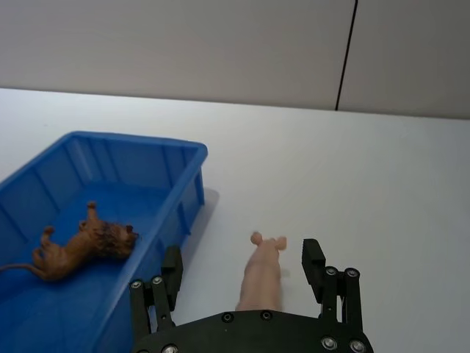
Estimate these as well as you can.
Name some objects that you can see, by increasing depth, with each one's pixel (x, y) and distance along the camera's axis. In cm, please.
- pink toy pig: [261, 284], 20.9 cm
- brown toy lion: [95, 237], 26.8 cm
- blue plastic bin: [153, 185], 36.2 cm

